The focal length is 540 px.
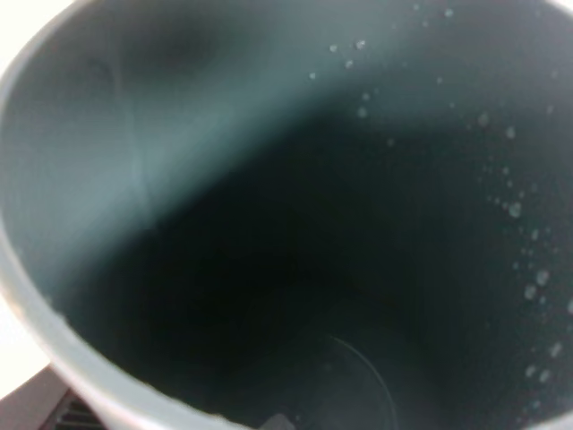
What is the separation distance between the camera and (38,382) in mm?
85

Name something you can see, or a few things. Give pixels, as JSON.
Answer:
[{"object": "dark teal cup", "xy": [286, 216]}]

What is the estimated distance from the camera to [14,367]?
0.262 m

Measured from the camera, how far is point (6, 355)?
0.856ft

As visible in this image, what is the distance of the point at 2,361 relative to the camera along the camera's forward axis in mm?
258

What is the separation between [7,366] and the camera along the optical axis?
0.850 feet

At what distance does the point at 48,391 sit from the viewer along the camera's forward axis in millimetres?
83
